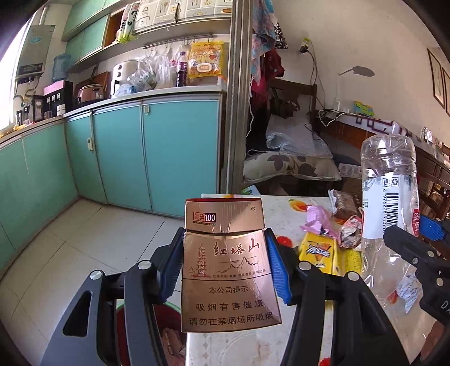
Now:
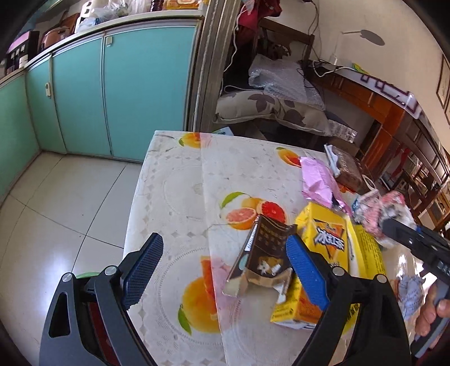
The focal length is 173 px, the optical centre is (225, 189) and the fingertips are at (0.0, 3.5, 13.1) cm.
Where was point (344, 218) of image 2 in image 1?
[332, 239]
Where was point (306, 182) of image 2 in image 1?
[307, 221]
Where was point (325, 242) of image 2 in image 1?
[314, 252]
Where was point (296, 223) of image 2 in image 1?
[297, 245]
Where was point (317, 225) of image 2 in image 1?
[310, 244]
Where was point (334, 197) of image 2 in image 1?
[322, 227]
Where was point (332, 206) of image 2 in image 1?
[320, 233]
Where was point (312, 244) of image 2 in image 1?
[304, 254]
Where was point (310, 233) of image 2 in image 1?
[304, 248]
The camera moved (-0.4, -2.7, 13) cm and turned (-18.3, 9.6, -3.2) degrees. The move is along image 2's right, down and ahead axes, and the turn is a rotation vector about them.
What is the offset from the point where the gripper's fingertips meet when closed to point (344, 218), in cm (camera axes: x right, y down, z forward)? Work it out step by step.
Match in image 1: (332, 239)
Lens distortion: large, but it has little effect on this depth
With the camera's turn undone = (332, 239) rotated by (18.3, -9.6, 3.2) degrees = (291, 185)
Disparity in x = 291 - 344 = -53 px
Pixels from centre = 291 - 225 = 66 px
Depth = (focal length * move right - pixels from centre * move ahead) / disparity = (173 * (-0.4) - 66 * 13) / (-53) = (-69.2 - 858) / (-53) = -927.2 / (-53) = 17.5 cm
Right of the camera ~ 14.8 cm
Down from the camera ~ 3.5 cm
From the fingertips = (right, down, depth) - fingertips = (14.8, 3.5, 17.5) - (0.0, 3.5, 13.1) = (14.8, 0.0, 4.4) cm
Would the fingertips close on that exact spot? no
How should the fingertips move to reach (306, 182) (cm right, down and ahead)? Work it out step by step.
Match in image 1: (307, 221)
Lens distortion: too large to triangulate
Estimated depth ~ 24.1 cm
Right of the camera ~ 12.2 cm
Down from the camera ~ -1.1 cm
From the fingertips = (right, down, depth) - fingertips = (12.2, -1.1, 24.1) - (0.0, 3.5, 13.1) = (12.2, -4.6, 11.0) cm
Would the fingertips close on that exact spot? no
